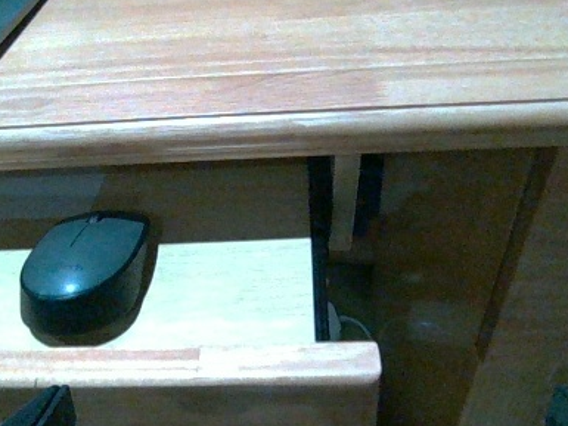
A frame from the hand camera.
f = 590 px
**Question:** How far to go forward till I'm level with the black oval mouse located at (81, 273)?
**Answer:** 16.8cm in the pointing direction.

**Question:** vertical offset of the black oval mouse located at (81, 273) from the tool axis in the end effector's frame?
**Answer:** It's 7.2cm down in the gripper's frame.

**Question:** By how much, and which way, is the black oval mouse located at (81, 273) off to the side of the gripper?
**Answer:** I'd say 8.9cm to the left.

